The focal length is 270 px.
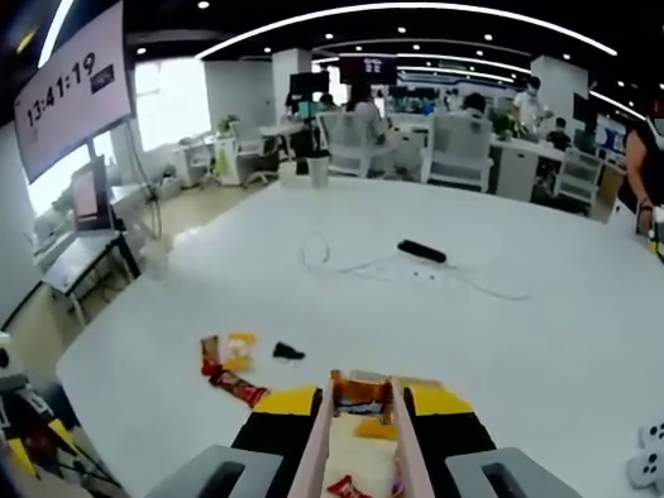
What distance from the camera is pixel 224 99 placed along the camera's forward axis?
4.735 m

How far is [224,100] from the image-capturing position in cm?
475.3

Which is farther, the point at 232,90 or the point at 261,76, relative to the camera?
the point at 261,76

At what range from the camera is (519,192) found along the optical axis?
2.206 metres

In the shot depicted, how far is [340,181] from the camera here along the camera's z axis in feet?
3.551

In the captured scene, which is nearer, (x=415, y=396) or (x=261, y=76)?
(x=415, y=396)

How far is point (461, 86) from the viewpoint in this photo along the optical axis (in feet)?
14.963

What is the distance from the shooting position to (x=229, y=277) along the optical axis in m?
0.572

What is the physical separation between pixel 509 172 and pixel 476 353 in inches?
100.47

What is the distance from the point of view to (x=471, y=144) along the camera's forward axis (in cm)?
169.5

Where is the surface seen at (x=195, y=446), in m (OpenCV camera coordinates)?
(-0.194, 0.256, 0.251)

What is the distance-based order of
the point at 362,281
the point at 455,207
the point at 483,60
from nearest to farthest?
the point at 362,281
the point at 455,207
the point at 483,60

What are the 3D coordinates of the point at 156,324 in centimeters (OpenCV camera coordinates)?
(-37.0, 14.7, 45.4)

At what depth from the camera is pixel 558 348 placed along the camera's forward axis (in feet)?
1.009

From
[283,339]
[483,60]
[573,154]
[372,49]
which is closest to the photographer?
[283,339]

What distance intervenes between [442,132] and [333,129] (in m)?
0.855

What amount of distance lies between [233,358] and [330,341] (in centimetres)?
15.6

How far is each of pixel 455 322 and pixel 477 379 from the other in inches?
4.54

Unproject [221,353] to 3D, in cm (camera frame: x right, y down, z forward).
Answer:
(-18.3, 16.5, 38.6)

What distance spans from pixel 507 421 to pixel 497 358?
0.109 m

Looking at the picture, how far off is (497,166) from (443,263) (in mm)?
2329

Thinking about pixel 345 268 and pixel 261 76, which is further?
pixel 261 76

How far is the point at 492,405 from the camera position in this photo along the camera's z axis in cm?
26.4
